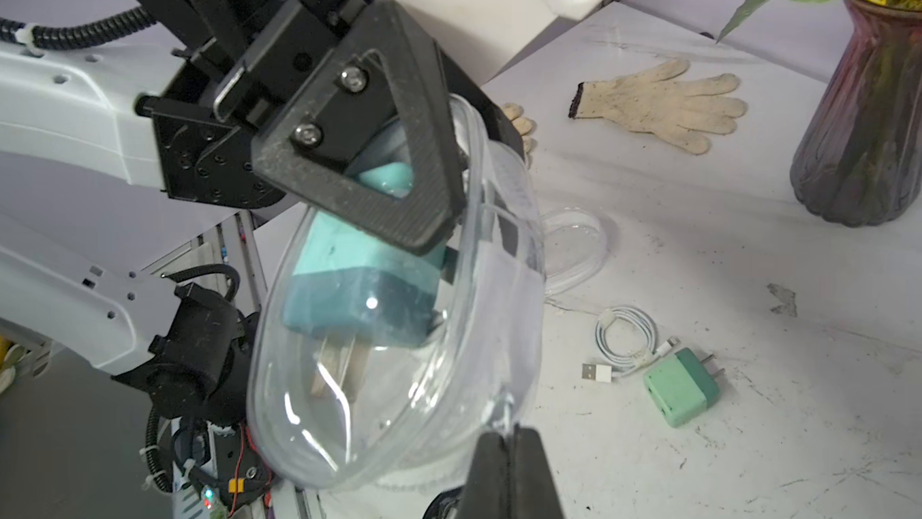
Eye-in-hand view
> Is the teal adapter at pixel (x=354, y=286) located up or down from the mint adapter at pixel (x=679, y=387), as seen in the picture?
up
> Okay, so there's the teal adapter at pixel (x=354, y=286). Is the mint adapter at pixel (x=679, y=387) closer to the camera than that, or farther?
farther
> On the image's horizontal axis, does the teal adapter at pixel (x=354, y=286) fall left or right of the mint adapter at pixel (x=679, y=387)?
left
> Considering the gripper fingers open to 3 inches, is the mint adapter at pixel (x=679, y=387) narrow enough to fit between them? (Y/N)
Y
